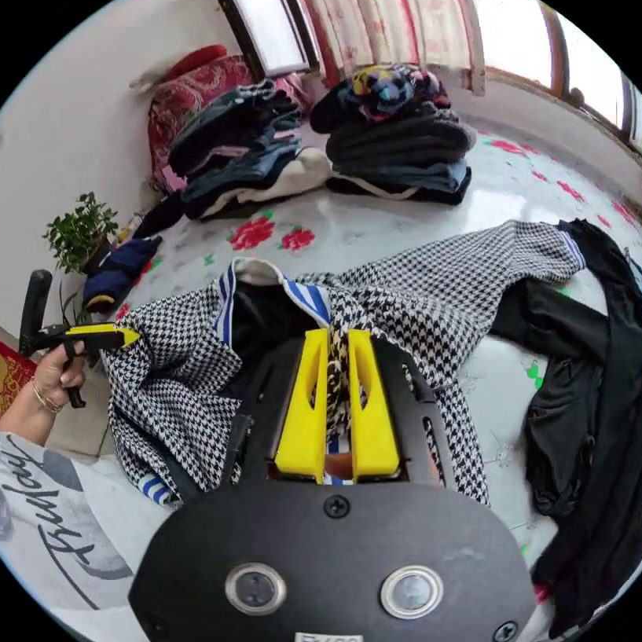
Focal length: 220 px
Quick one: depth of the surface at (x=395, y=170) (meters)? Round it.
approximately 0.44 meters
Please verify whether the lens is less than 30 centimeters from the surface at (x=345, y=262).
no
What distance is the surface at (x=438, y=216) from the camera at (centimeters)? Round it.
approximately 42 centimeters
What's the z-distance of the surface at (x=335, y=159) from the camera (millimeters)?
approximately 491 millimeters
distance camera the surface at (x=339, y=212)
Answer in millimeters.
approximately 497 millimeters
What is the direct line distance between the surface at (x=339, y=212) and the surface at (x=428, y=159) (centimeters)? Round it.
approximately 24 centimeters
